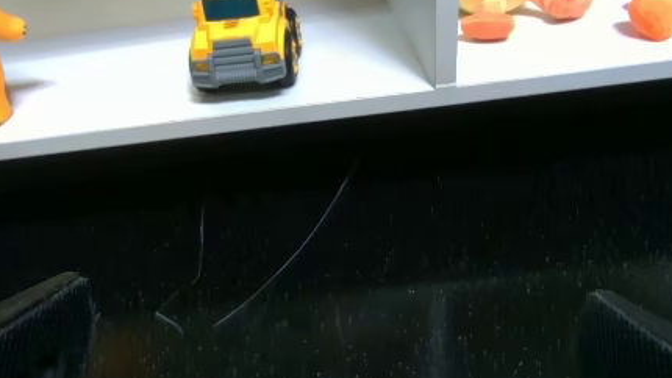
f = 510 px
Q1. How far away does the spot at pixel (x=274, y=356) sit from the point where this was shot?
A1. 26.9 centimeters

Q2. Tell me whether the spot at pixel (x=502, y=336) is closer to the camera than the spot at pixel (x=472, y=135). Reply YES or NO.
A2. YES

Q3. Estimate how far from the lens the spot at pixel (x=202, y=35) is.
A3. 28.3 centimeters

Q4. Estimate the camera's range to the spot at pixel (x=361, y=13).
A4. 40.4 centimeters

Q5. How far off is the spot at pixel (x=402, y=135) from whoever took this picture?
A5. 42.9 centimeters

